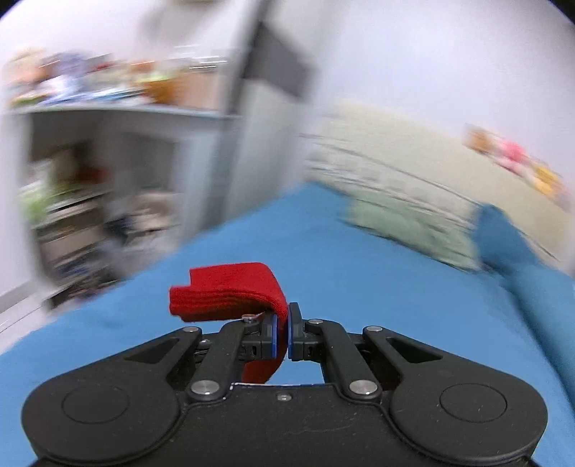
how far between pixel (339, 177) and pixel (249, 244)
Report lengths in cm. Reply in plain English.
distance from pixel (339, 177) to pixel (249, 244) is roughly 97.0cm
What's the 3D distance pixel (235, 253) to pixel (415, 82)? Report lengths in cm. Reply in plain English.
distance from pixel (235, 253) to pixel (415, 82) is roughly 148.4cm
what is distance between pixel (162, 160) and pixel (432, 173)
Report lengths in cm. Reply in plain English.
Straight-line distance, pixel (162, 160) to pixel (432, 173): 134.8cm.
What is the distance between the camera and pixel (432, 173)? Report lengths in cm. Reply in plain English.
The camera is separated from pixel (432, 173) by 131.0cm.
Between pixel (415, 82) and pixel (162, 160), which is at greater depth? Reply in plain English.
Of pixel (415, 82) and pixel (162, 160), the camera is farther from pixel (415, 82).
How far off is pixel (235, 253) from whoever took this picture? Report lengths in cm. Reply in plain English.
The picture puts pixel (235, 253) at a depth of 62.8cm.
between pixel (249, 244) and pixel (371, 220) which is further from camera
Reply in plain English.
Depth comparison of pixel (249, 244) and pixel (371, 220): the farther is pixel (371, 220).
